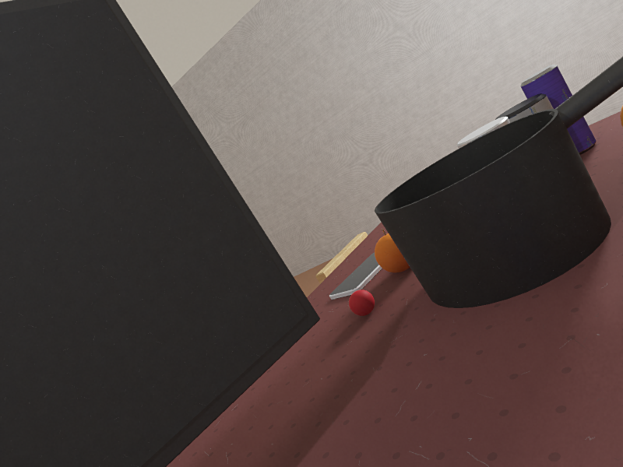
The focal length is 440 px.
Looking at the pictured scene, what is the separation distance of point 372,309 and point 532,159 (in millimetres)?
261

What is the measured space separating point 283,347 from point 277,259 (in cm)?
7.0

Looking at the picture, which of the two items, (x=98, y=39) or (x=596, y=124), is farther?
(x=596, y=124)

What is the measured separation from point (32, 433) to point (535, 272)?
1.248 ft

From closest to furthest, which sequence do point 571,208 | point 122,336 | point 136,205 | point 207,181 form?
point 122,336
point 136,205
point 207,181
point 571,208

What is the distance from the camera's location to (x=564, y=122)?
1.358ft

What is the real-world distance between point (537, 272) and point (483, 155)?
8.09 inches

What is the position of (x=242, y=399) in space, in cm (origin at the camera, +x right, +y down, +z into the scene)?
(-8.3, 20.0, 53.1)

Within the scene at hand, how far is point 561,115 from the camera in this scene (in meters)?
0.413

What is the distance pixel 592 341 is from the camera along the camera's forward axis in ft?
0.932

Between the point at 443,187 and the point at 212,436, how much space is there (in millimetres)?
402

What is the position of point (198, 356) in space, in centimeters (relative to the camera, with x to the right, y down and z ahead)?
(-7.9, 8.6, 30.7)

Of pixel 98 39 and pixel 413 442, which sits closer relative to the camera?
pixel 413 442

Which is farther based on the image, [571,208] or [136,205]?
[571,208]

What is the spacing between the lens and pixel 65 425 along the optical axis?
0.255 metres

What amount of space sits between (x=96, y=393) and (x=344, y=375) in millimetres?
239

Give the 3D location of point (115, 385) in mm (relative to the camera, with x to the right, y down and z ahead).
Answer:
(-122, 95, 274)

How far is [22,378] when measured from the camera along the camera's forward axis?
0.249 m

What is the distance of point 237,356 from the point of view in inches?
12.73

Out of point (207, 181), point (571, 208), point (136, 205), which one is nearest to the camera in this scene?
point (136, 205)

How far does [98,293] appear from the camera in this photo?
28.2cm

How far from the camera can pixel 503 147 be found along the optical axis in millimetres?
520

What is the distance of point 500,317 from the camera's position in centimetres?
37.2
